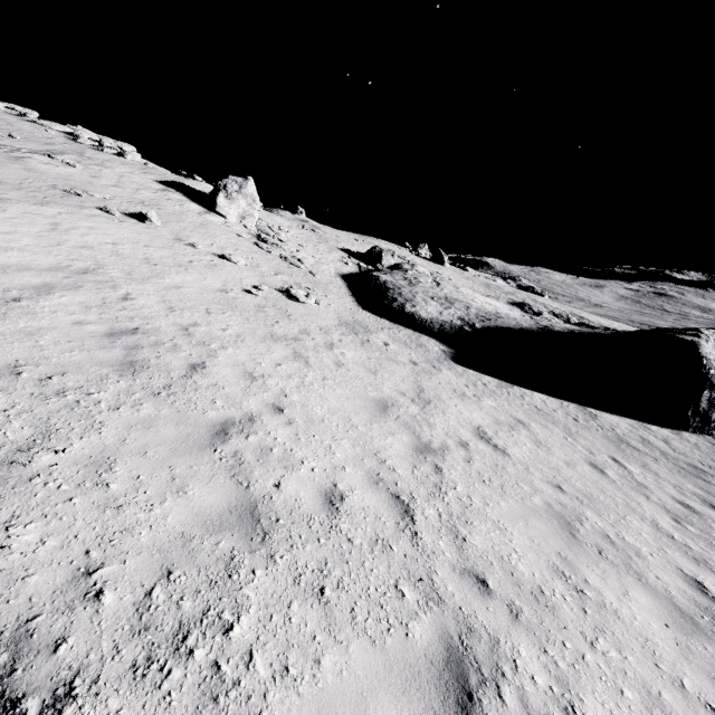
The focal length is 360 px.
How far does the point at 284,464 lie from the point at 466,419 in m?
5.97

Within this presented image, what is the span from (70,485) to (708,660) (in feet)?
24.4

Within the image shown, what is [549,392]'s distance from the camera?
17.0 m

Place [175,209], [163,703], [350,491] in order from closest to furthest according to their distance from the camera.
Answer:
[163,703] < [350,491] < [175,209]

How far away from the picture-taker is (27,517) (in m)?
3.29

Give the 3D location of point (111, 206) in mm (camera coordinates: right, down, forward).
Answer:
(-11789, -7245, 17109)

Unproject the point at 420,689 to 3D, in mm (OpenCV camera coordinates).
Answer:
(515, 2709, 2914)

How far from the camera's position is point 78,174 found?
1988 centimetres

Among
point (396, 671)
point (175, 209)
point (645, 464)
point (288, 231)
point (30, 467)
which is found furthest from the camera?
point (288, 231)

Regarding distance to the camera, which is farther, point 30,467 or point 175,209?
point 175,209

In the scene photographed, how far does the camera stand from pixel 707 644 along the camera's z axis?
4.41 metres

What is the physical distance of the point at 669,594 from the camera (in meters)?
5.13

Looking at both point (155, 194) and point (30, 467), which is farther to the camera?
point (155, 194)

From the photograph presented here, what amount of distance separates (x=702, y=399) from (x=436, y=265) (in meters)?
46.4

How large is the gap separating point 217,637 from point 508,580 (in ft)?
11.2

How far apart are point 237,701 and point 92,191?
22.7 m

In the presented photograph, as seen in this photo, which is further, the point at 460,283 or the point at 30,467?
the point at 460,283

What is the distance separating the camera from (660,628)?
443 centimetres

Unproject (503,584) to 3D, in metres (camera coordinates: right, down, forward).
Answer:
(1.75, 2.74, 4.30)

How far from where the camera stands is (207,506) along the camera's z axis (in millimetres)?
4012

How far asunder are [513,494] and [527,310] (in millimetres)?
32267

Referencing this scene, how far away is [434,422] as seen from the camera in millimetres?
8602

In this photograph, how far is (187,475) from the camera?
4367 millimetres
